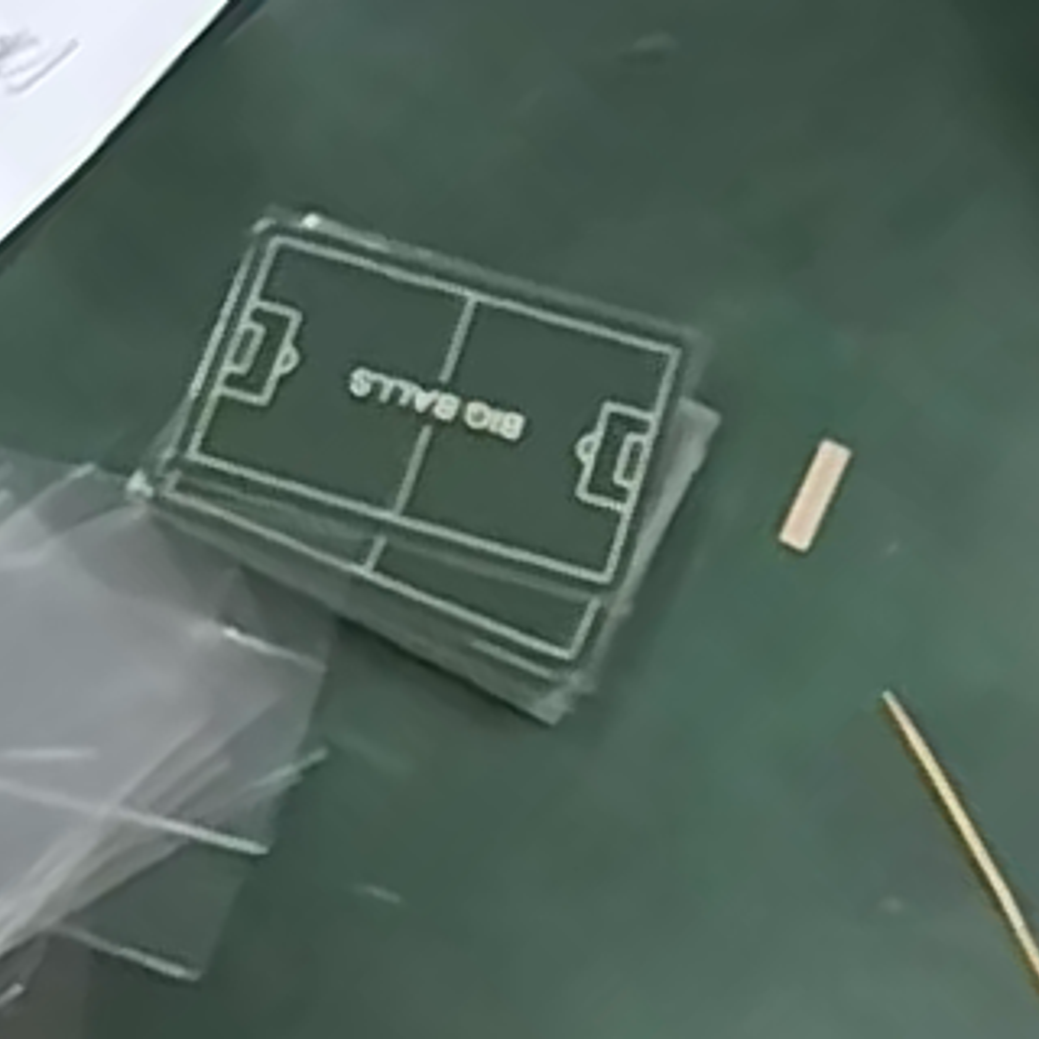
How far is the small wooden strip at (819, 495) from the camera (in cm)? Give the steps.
Edges: (839, 442), (789, 549)
Physical size ≈ 2.2 cm
Apparent size = √((839 − 789)² + (549 − 442)²) = 118 px
Focal length ≈ 1890 px
Depth = focal length × physical size / apparent size = 1890 × 2.2 / 118 = 35.2 cm
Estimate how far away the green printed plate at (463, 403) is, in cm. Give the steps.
Edges: (212, 328), (653, 468)
Physical size ≈ 8.5 cm
Apparent size = √((653 − 212)² + (468 − 328)²) = 463 px
Depth = focal length × physical size / apparent size = 1890 × 8.5 / 463 = 34.7 cm
